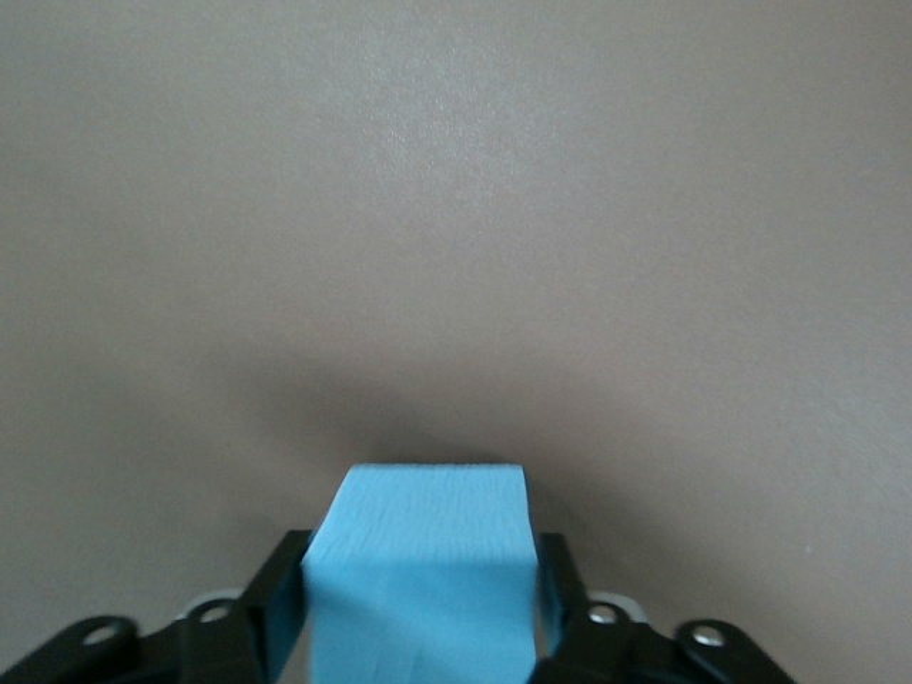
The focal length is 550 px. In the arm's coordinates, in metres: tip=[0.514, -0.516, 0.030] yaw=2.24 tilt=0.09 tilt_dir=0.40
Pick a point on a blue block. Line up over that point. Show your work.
Blue block: pixel (423, 520)
Spot straight below the gripper: (425, 557)
Offset right in the picture ≈ 0.001 m
Offset up in the picture ≈ 0.018 m
Picture right, in the arm's axes = (cos(yaw), sin(yaw)) = (cos(2.24), sin(2.24)) = (-0.620, 0.784)
Picture up, in the arm's axes = (-sin(yaw), cos(yaw)) = (-0.784, -0.620)
Move = offset right * picture right + offset up * picture up = 0.001 * (-0.620, 0.784) + 0.018 * (-0.784, -0.620) = (-0.015, -0.010) m
Target = tip + move = (0.514, -0.516) + (-0.015, -0.010) = (0.499, -0.526) m
Distance to move = sqrt((-0.015)^2 + (-0.010)^2) = 0.018 m
Lined up before moving (within 0.02 m)? 0.018 < 0.02, so yes
